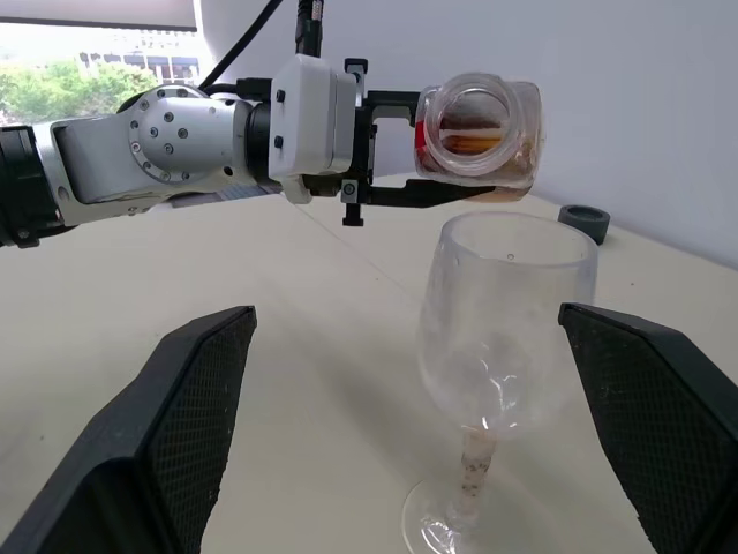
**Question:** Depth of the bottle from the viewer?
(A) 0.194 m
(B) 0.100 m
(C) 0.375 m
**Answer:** (A) 0.194 m

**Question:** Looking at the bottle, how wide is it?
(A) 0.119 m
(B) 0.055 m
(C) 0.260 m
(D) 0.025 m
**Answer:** (B) 0.055 m

